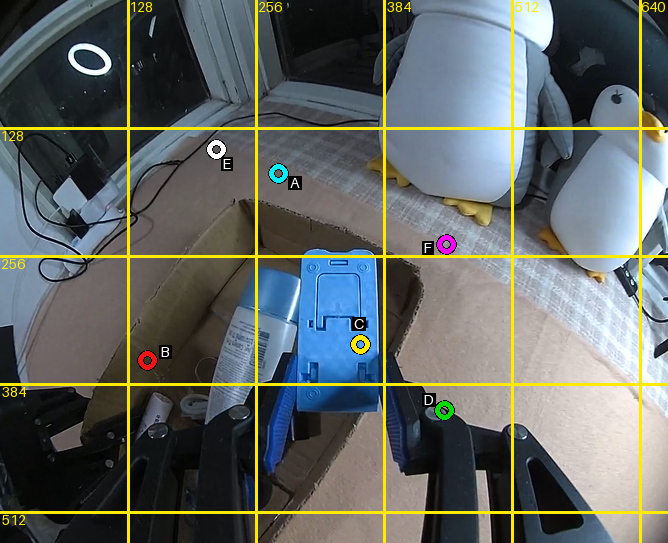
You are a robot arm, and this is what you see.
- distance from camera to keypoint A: 33 cm
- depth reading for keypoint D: 7 cm
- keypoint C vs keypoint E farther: Keypoint E
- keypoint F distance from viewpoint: 25 cm
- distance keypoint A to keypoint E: 15 cm
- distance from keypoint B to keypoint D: 23 cm
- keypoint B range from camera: 19 cm
